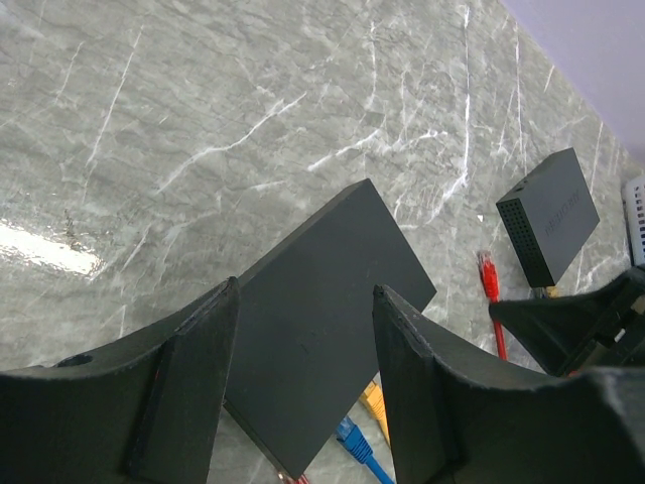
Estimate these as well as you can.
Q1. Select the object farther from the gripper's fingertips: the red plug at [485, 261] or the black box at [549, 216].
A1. The black box

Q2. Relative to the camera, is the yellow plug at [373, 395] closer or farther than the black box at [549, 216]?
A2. Closer

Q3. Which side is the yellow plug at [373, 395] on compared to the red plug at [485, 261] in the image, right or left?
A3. Left

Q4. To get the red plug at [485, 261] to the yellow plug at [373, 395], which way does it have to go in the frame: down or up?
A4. Down

